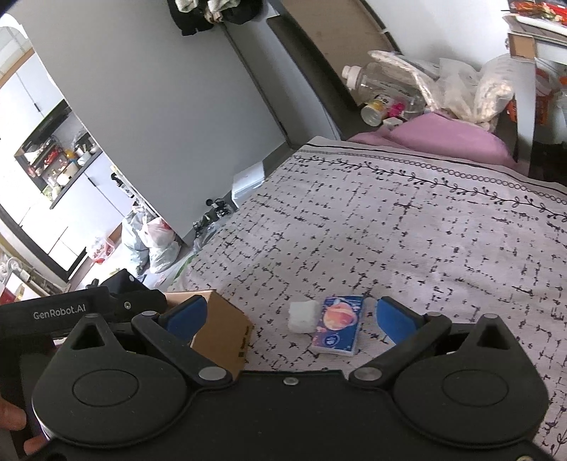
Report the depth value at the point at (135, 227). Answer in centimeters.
~140.2 centimeters
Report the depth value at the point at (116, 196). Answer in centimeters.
~206.5 centimeters
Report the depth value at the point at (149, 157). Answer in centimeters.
~117.4 centimeters
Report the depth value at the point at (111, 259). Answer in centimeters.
~194.1 centimeters
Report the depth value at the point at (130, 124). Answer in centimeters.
~105.2 centimeters
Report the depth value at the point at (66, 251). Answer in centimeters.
~218.3 centimeters
